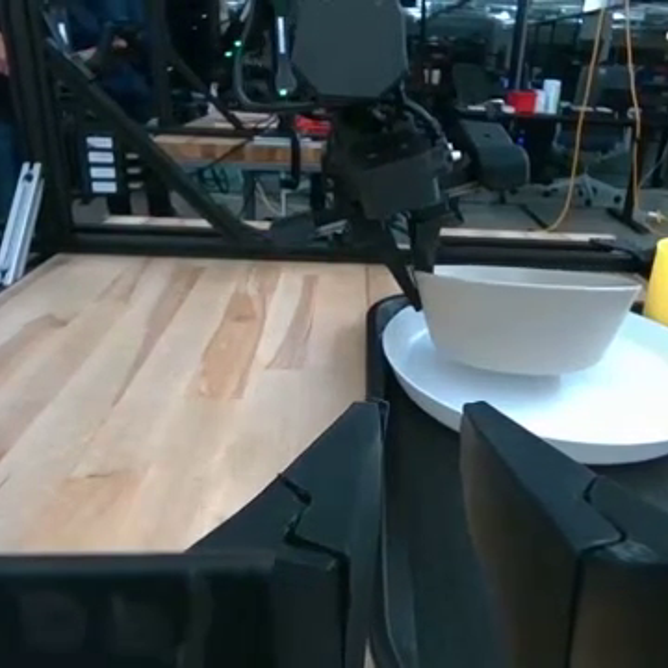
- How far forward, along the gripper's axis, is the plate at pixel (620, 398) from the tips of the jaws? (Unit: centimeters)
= 30.5
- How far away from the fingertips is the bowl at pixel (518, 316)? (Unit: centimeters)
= 28.1
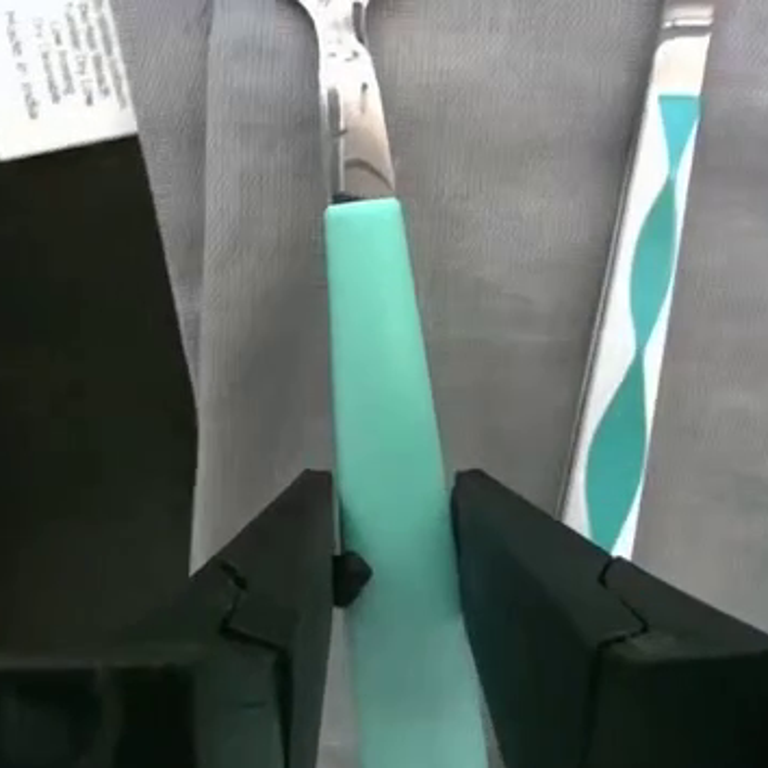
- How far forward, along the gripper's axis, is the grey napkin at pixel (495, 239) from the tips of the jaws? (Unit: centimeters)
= 1.4
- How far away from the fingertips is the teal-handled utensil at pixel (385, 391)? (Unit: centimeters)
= 2.0
